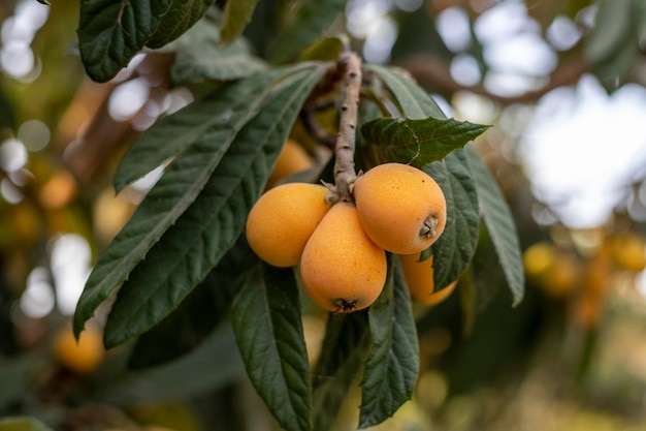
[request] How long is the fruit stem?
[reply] 6.7 cm
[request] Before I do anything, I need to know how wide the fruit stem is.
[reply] 0.8 cm
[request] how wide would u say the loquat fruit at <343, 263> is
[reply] 3.5 cm
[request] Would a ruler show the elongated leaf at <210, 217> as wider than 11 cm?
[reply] no
